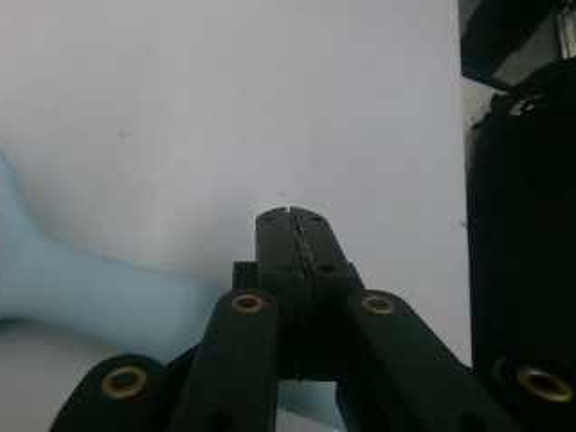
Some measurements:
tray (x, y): Not found
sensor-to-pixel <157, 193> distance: 0.13 m
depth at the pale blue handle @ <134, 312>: 0.10 m
